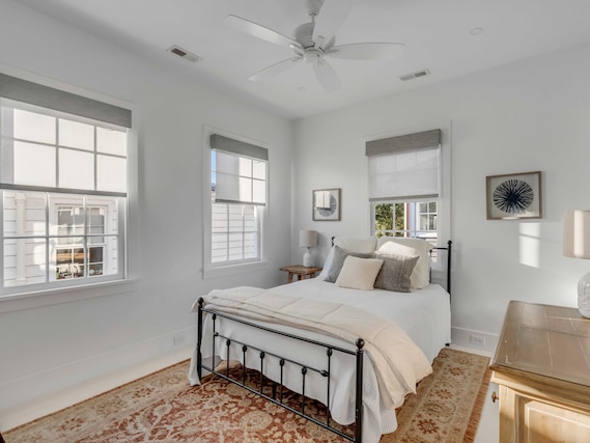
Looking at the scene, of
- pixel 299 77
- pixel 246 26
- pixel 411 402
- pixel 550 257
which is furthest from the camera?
pixel 299 77

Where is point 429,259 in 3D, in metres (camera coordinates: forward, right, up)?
(3.42, 1.47, -0.42)

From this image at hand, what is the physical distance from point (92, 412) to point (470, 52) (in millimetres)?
4295

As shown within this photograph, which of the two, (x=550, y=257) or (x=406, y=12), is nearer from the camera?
(x=406, y=12)

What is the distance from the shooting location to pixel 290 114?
15.4ft

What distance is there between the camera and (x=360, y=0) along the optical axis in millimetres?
2252

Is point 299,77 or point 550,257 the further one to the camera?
point 299,77

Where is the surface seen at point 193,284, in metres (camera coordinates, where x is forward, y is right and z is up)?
(3.59, -1.14, -0.71)

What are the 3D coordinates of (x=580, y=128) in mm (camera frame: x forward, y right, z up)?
(2820, 2578, 843)

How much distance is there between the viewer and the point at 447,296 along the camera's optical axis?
10.4 ft

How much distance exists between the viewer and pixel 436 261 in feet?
11.7

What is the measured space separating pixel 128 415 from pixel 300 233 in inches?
112

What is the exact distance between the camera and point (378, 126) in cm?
403

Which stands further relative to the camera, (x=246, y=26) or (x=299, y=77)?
(x=299, y=77)

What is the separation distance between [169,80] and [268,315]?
8.75 ft

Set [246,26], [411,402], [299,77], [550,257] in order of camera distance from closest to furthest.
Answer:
1. [246,26]
2. [411,402]
3. [550,257]
4. [299,77]

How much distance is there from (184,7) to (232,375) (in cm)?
297

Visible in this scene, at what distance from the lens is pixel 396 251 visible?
10.8 ft

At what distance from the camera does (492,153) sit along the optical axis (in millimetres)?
3240

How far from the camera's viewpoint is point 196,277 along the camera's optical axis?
11.9 feet

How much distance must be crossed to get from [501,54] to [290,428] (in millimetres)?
3669

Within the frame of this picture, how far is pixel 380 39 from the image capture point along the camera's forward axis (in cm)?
276

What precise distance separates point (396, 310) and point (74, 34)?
341cm
